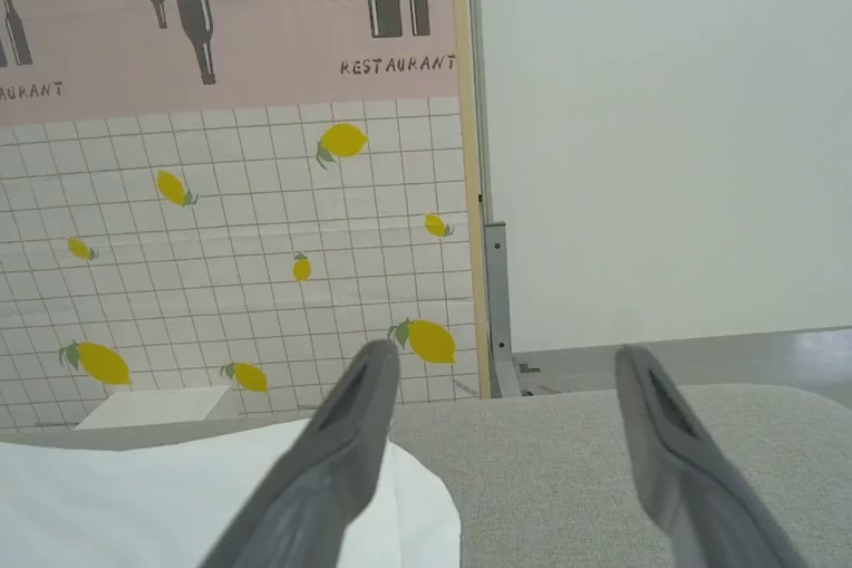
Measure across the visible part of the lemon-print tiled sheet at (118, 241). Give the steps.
Real size ≈ 47.4 cm
Endpoints: (110, 119), (129, 388)
Size in the image = √((129 - 110)² + (388 - 119)²) = 270 px
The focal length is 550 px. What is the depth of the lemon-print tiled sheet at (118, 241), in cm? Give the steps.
Distance from the camera = focal length · real size / size in the image = 550 · 47.4 / 270 = 96.6 cm
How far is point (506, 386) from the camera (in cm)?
106.1
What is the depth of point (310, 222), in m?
0.90
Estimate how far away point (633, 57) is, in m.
0.97
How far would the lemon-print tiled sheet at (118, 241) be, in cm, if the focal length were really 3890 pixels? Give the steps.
Distance from the camera = focal length · real size / size in the image = 3890 · 47.4 / 270 = 682.9 cm
